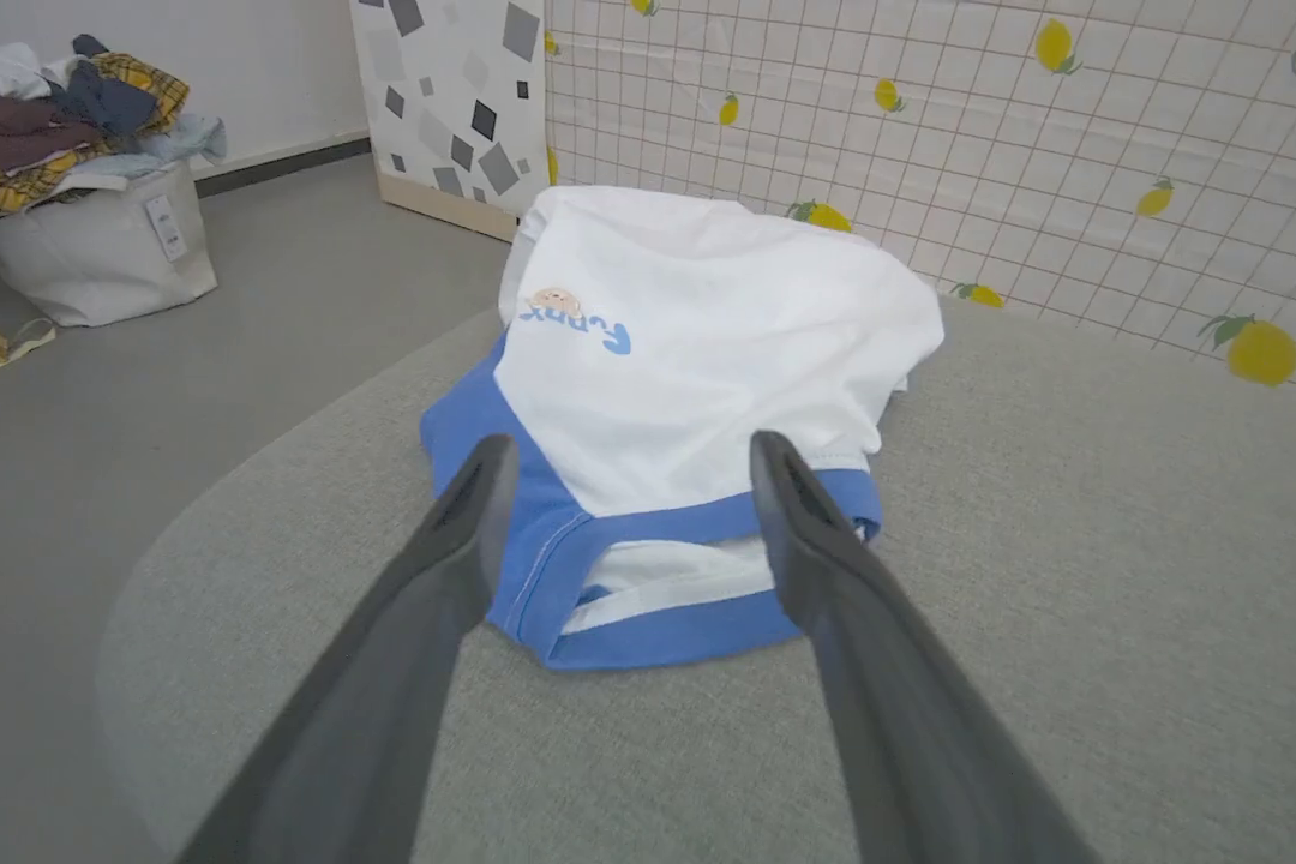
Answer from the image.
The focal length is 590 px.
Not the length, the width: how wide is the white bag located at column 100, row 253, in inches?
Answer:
The width of the white bag located at column 100, row 253 is 9.1 in.
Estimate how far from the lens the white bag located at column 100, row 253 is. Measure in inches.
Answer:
Relative to the camera, the white bag located at column 100, row 253 sits at a depth of 39.8 in.
